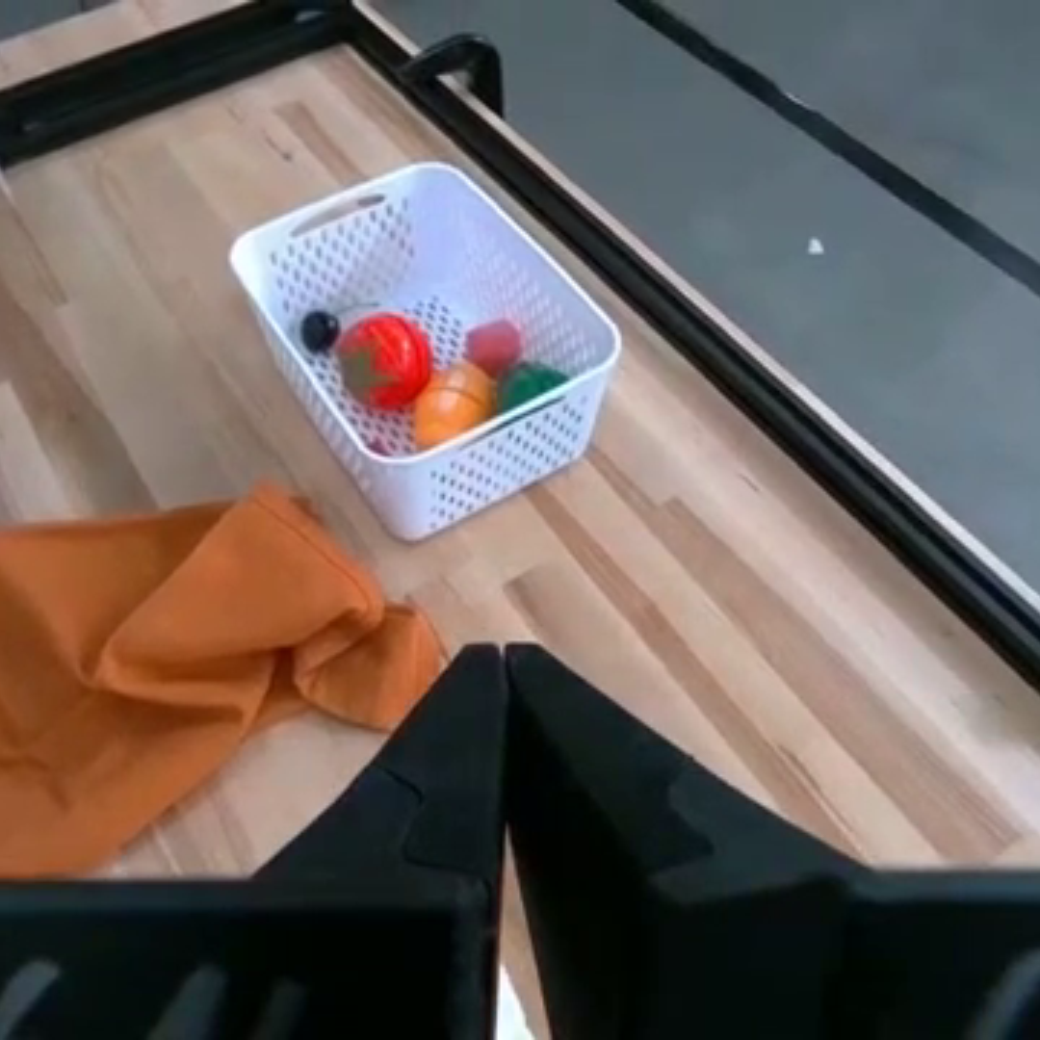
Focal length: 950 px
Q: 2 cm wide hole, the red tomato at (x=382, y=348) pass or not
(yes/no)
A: No
